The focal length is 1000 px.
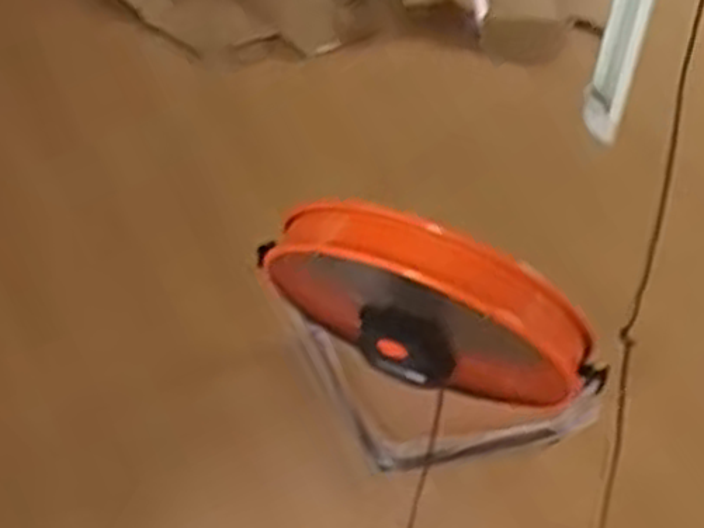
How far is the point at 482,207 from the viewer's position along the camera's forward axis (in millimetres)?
2505

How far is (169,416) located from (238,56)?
3.034ft

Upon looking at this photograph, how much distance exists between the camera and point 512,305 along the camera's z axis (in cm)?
149.4

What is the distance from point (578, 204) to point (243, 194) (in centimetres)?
88.1

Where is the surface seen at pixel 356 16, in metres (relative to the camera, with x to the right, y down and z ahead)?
(0.011, -0.647, 2.610)

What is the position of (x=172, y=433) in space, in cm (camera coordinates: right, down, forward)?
(-38.3, 36.0, 212.7)

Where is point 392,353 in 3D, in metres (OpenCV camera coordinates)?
(0.062, 0.136, 1.526)

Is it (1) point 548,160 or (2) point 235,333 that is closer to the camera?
(2) point 235,333

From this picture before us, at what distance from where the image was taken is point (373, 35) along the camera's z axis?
100.58 inches

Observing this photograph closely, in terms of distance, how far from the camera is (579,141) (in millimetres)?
2455

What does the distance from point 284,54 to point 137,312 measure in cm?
75.9

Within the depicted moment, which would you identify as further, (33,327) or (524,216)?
(524,216)

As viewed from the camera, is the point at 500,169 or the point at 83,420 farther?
the point at 500,169

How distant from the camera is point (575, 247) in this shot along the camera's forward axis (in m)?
2.570

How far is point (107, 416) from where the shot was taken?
2166 millimetres

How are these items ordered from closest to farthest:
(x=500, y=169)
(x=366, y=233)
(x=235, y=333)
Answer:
(x=366, y=233) → (x=235, y=333) → (x=500, y=169)

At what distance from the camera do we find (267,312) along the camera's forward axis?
2.106 meters

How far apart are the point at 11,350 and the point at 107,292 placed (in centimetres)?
24.3

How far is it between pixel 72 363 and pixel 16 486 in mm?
299

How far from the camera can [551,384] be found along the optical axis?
1.596 m

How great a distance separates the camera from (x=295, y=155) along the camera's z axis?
2213 mm

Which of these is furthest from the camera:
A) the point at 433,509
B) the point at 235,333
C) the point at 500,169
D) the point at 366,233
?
the point at 500,169

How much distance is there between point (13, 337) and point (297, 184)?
0.705m
